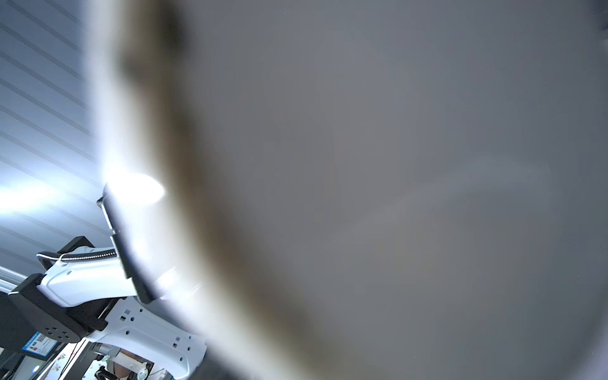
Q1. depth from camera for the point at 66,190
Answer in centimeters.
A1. The point at 66,190 sits about 50.7 cm away.

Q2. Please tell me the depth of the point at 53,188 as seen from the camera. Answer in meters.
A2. It's roughly 0.509 m from the lens.

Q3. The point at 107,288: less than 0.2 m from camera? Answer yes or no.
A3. no

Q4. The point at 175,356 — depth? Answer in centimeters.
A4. 40.2 cm or so.

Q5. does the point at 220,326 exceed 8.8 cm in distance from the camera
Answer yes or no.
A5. yes

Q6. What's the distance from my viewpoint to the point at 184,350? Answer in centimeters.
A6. Roughly 41.6 cm from the viewpoint.

